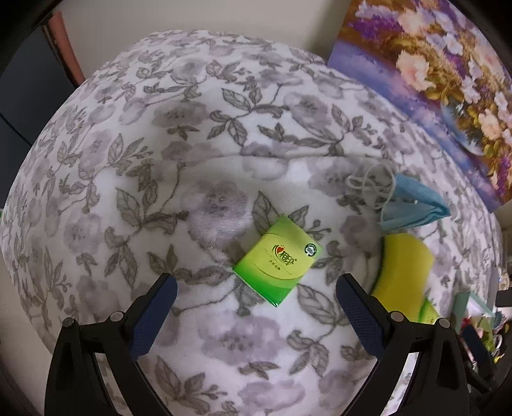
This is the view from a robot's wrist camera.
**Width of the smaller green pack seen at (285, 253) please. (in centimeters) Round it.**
6

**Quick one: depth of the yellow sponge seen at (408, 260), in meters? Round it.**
0.15

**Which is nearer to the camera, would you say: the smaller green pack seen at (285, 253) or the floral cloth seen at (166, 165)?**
smaller green pack

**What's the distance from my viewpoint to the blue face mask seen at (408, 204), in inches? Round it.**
6

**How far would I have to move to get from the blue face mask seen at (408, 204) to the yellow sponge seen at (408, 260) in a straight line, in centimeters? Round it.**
6

